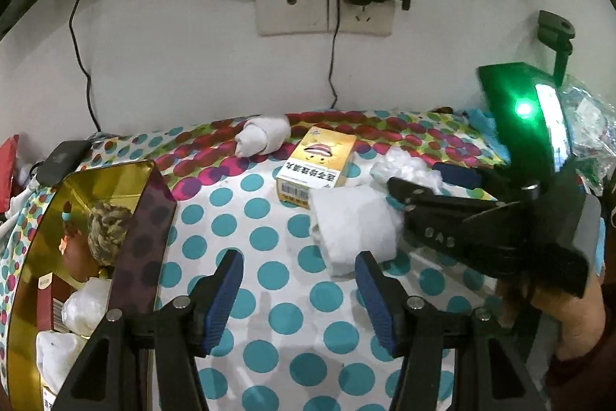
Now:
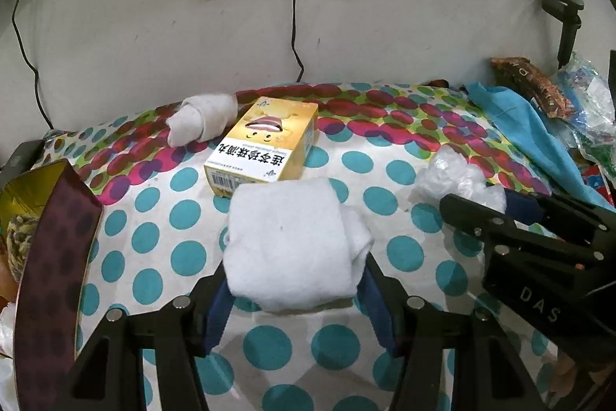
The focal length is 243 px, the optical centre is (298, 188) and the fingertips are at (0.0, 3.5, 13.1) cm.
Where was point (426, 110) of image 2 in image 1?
[432, 134]
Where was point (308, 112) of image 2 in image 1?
[349, 142]
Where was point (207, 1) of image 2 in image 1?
[262, 38]
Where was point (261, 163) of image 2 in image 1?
[319, 178]
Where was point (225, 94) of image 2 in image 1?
[282, 118]
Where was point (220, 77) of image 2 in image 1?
[267, 100]
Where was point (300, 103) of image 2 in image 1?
[341, 134]
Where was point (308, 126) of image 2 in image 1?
[349, 152]
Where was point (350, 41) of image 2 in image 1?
[374, 77]
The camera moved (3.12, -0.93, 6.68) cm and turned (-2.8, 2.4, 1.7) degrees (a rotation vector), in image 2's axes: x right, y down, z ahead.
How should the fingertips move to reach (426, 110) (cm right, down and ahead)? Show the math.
In image 1: (432, 134)
Lens distortion: too large to triangulate
Estimated depth ~ 22.6 cm
Right of the camera ~ 13.8 cm
Down from the camera ~ -8.4 cm
Offset = (right, down, depth) - fingertips = (13.8, -8.4, 22.6) - (0.0, 3.5, 13.1) = (13.8, -11.9, 9.5) cm
Would the fingertips close on that exact spot? no
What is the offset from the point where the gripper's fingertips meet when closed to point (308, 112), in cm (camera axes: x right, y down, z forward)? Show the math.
In image 1: (349, 142)
Lens distortion: too large to triangulate
Estimated depth ~ 17.2 cm
Right of the camera ~ 0.7 cm
Down from the camera ~ -5.6 cm
Offset = (right, down, depth) - fingertips = (0.7, -5.6, 17.2) - (0.0, 3.5, 13.1) = (0.7, -9.1, 4.1) cm
Would the fingertips close on that exact spot? no
